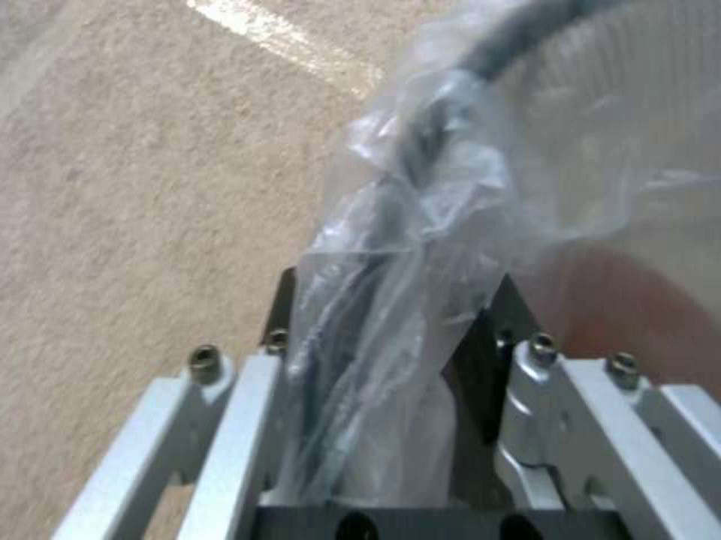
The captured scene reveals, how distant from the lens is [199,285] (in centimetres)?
35.3

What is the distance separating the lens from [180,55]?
43.5cm

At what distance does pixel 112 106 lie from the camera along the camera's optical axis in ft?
1.356

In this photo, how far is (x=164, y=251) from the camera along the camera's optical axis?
0.363 m

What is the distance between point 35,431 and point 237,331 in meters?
0.180

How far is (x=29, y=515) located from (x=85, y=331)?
0.115 meters

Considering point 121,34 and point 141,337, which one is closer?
point 141,337

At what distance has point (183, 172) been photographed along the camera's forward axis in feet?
1.276

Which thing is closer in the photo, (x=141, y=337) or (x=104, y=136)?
(x=141, y=337)

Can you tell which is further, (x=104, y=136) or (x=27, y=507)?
(x=104, y=136)

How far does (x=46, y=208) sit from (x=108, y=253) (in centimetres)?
8.3

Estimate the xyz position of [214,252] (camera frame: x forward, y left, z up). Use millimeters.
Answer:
(362, 147, 13)

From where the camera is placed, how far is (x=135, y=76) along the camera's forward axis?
42.6cm

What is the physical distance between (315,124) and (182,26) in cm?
20.3

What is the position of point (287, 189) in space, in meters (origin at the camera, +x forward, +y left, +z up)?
(0.384, 0.079, 0.063)

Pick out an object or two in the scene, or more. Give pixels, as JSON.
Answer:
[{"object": "trash bin", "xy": [420, 187]}]

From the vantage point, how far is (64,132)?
403mm

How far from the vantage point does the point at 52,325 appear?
340 millimetres
